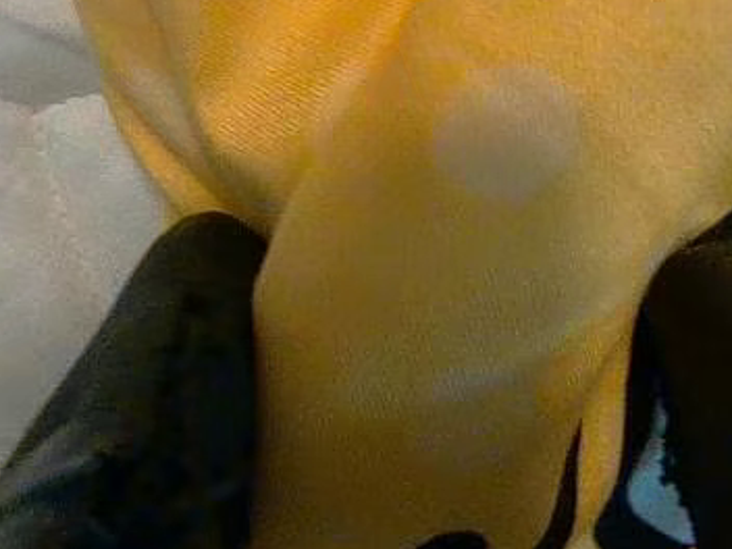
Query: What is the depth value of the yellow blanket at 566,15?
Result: Somewhere near 2.4 in.
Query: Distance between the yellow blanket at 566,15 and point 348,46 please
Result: I'd say 0.8 in.
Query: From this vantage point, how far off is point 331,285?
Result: 2.9 in, roughly.
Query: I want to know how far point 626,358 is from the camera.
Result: It's roughly 3.3 in from the lens.
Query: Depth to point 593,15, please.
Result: I'd say 2.4 in.
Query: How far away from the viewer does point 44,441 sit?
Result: It's roughly 2.6 in from the lens.
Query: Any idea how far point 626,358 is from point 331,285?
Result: Straight line: 1.3 in.
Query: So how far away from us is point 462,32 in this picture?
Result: The depth is 2.5 in.
